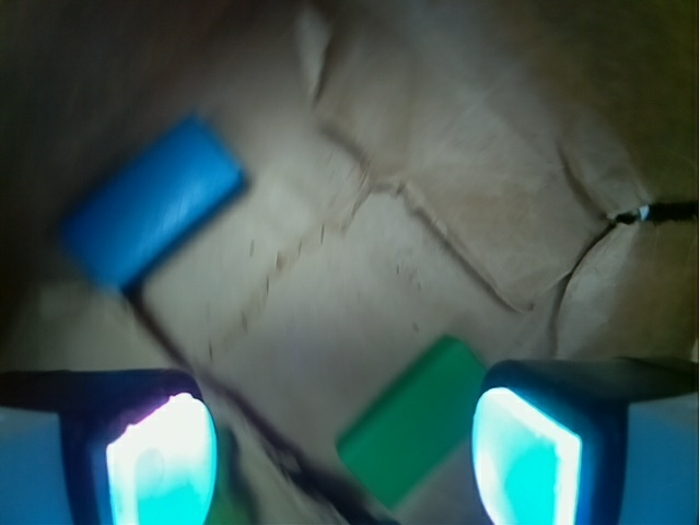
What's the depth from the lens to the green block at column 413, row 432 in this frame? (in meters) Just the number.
0.134
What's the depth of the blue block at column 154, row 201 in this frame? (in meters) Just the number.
0.128
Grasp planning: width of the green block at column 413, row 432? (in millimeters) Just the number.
34
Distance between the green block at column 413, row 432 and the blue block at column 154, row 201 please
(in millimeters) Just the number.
128
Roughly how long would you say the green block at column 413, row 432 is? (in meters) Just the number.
0.064
